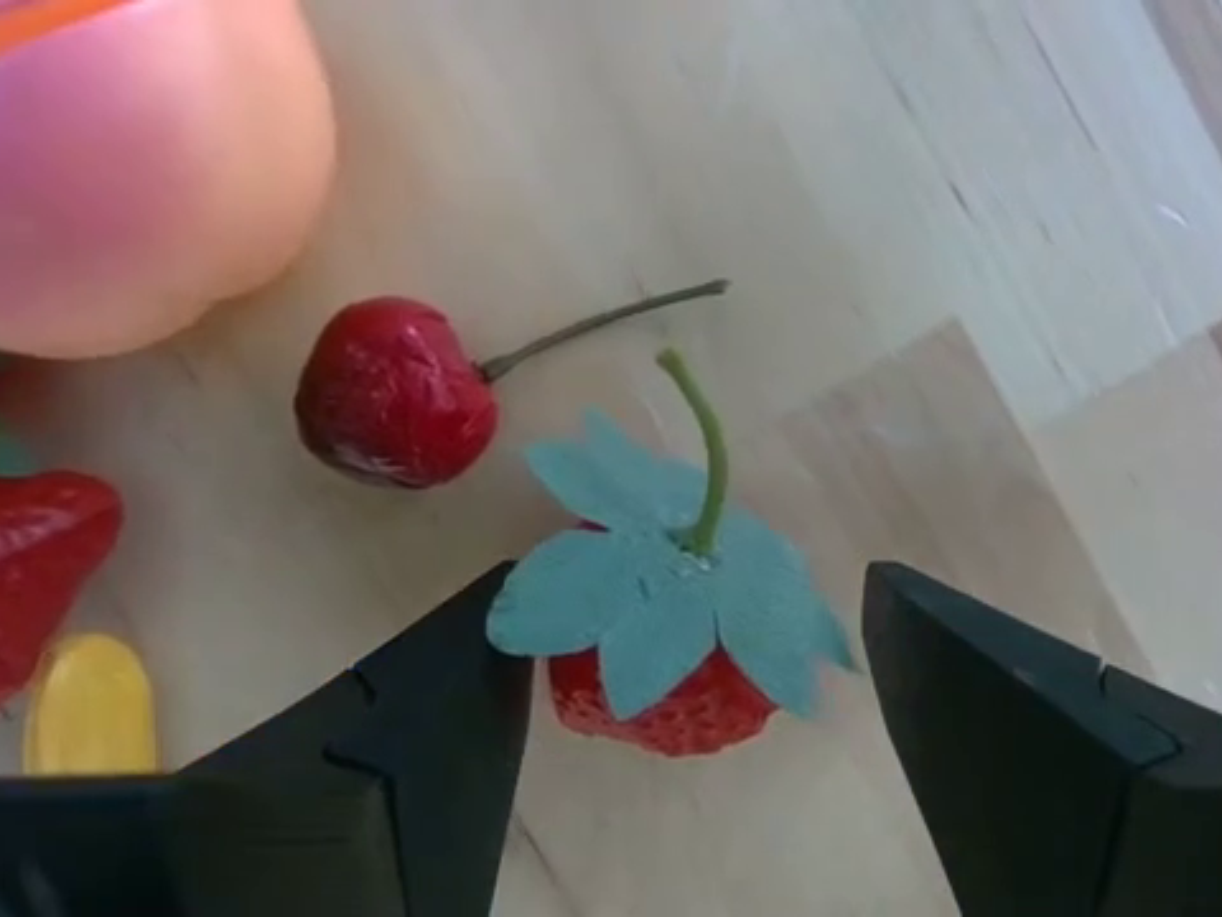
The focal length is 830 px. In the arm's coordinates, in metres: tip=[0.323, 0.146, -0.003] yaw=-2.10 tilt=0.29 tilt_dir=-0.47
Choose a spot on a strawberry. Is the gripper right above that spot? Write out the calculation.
Strawberry: pixel (653, 686)
Spot straight below the gripper: (721, 595)
Offset right in the image ~ -0.009 m
Offset up in the image ~ -0.008 m
Image right, in the arm's axes = (cos(yaw), sin(yaw)) = (cos(-2.10), sin(-2.10)) = (-0.505, -0.863)
Image up, in the arm's axes = (-sin(yaw), cos(yaw)) = (0.863, -0.505)
Move = offset right * image right + offset up * image up = -0.009 * (-0.505, -0.863) + (-0.008) * (0.863, -0.505) = (-0.002, 0.012) m
Goal = tip + move = (0.323, 0.146) + (-0.002, 0.012) = (0.321, 0.158) m
Length of the move = sqrt((-0.002)**2 + 0.012**2) = 0.012 m
Lined up (within 0.02 m)? 0.012 < 0.02, so yes
